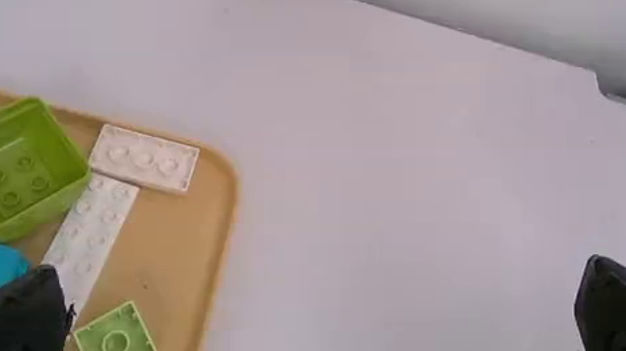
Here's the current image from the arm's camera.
hand lateral shift for the green open box seen at column 12, row 170: Left by 179 millimetres
gripper advance to level with the green open box seen at column 12, row 170: 186 millimetres
